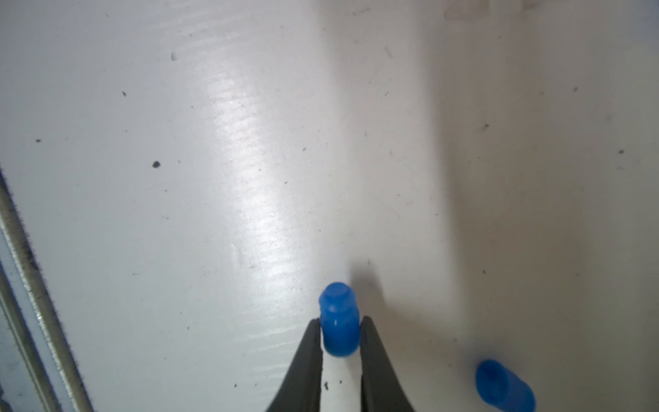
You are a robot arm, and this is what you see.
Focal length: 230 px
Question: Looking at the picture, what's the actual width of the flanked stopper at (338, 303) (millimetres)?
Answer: 15 millimeters.

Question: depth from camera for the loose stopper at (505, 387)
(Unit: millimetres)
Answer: 95 millimeters.

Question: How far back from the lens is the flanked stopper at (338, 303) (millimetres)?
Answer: 87 millimeters.

